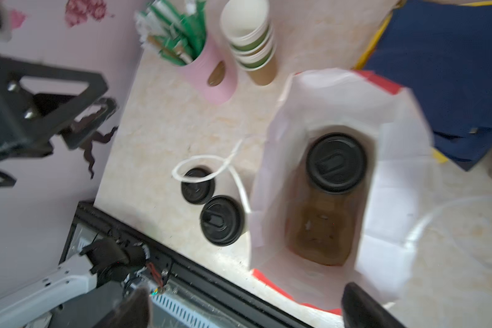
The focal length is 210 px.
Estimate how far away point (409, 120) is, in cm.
18.7
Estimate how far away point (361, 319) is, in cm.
8.1
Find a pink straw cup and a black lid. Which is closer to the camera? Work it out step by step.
Pink straw cup: at (216, 90), depth: about 50.2 cm
Black lid: at (336, 157), depth: about 30.3 cm
Compare the depths: 30.3 < 50.2
Closer to the camera: black lid
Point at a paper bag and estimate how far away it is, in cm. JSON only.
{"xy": [313, 287], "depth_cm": 21.5}
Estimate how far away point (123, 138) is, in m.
0.66
